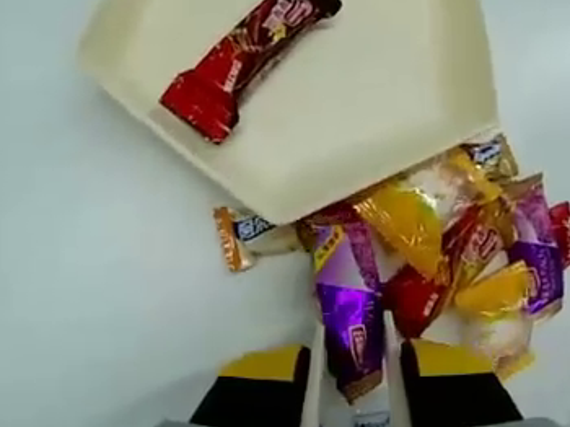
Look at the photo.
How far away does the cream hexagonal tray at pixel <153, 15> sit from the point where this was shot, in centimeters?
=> The cream hexagonal tray at pixel <153, 15> sits about 15 cm away.
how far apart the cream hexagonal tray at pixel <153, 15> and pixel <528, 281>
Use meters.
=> Close to 0.25 m.
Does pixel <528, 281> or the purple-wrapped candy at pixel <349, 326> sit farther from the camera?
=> Pixel <528, 281> is the more distant one.
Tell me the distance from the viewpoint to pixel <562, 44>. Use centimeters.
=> Roughly 19 cm from the viewpoint.
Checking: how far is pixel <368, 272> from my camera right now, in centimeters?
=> Roughly 14 cm.
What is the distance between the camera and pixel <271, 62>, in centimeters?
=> Close to 15 cm.
